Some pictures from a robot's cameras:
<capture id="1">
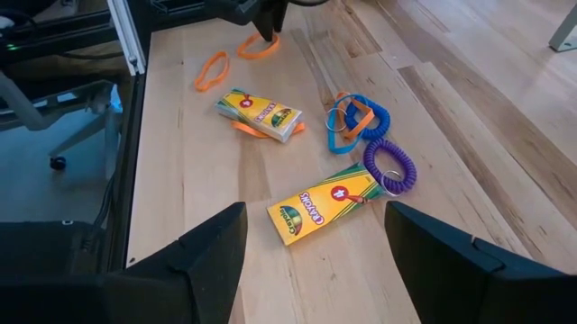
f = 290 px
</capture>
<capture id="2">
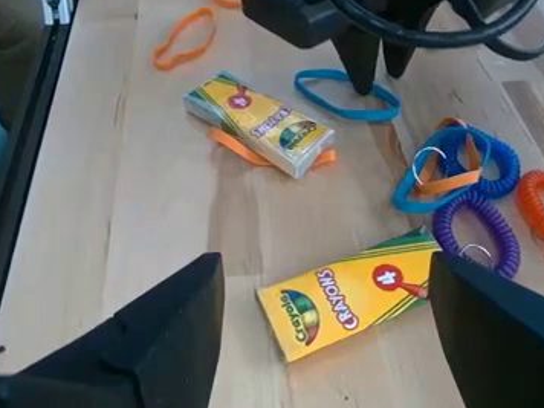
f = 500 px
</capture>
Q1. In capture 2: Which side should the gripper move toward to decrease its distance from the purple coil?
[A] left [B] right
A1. B

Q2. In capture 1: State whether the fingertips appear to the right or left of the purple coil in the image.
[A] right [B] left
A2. B

